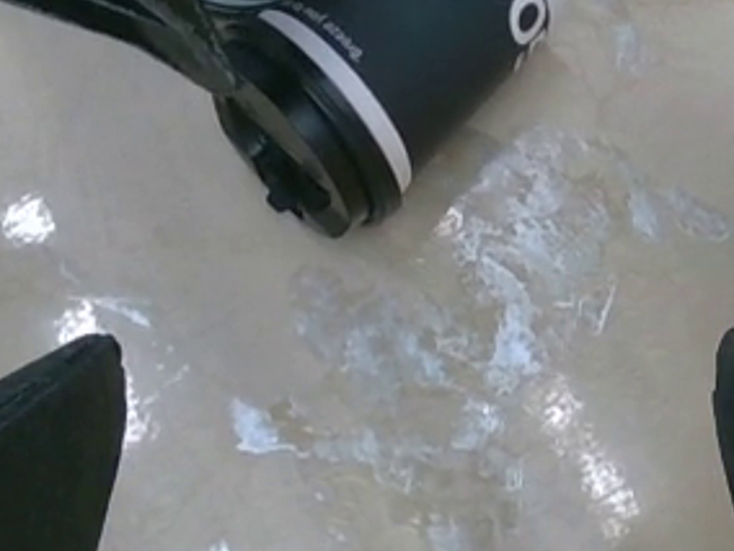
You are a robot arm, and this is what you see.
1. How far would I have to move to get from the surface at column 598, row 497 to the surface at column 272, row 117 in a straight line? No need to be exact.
About 18 cm.
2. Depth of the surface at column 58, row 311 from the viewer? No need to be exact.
About 41 cm.
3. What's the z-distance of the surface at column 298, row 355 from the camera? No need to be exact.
About 39 cm.
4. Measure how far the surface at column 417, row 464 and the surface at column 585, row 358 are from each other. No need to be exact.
About 7 cm.
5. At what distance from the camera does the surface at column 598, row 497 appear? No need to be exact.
About 37 cm.
